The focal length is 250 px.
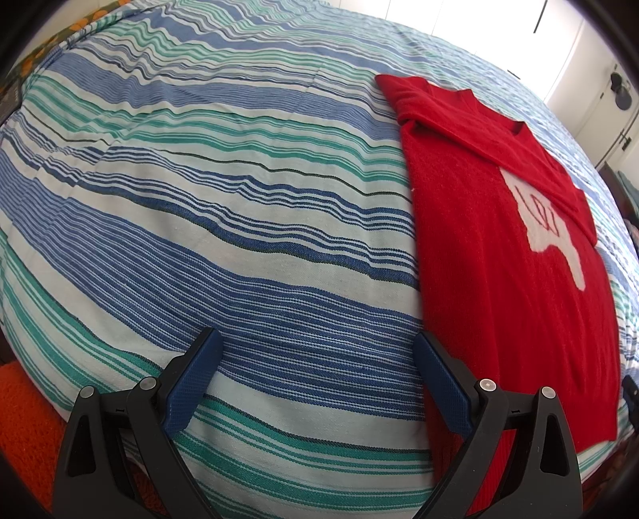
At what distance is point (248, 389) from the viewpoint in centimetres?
8.7

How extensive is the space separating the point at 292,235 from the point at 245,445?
3.93 inches

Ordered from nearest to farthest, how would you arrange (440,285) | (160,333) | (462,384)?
(462,384), (160,333), (440,285)

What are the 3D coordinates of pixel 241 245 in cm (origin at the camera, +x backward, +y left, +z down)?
(-11.9, 3.7, -1.0)

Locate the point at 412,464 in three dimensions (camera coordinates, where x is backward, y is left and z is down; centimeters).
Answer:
(-7.6, -4.2, 8.8)

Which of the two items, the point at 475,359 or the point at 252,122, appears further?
the point at 252,122

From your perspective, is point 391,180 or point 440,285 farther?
point 391,180

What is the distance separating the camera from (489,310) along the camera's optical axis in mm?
103

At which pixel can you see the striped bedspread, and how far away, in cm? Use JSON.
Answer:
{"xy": [224, 223], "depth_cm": 12.4}

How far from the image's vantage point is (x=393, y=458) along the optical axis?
0.077m

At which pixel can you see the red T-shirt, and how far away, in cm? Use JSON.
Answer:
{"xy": [491, 255], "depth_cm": 12.9}

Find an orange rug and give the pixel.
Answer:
(28,430)

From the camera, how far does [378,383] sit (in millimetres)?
93

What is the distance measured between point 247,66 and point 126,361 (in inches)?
13.08

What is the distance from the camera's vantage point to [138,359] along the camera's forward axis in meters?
0.083

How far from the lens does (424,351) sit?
92mm

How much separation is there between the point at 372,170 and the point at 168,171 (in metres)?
0.138

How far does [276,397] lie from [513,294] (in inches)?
5.69

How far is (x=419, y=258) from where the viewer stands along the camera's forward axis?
12.4 cm

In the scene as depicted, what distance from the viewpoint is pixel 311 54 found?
270 mm
